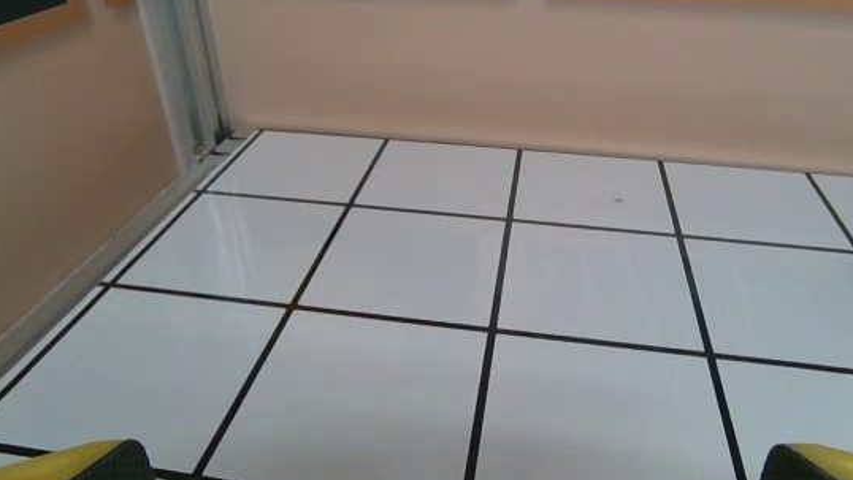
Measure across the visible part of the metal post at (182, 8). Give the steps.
True size ≈ 5.2 cm
Edges: (142, 18), (208, 2)
Size in pixels = √((208 - 142)² + (18 - 2)²) = 68 px
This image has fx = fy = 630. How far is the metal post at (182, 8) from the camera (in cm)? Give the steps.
Depth = focal length × true size / size in pixels = 630 × 5.2 / 68 = 48.2 cm
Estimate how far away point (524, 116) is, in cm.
48.8
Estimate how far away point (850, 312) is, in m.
0.31
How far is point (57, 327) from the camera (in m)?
0.30
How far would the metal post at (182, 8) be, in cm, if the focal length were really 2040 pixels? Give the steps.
Depth = focal length × true size / size in pixels = 2040 × 5.2 / 68 = 156.0 cm
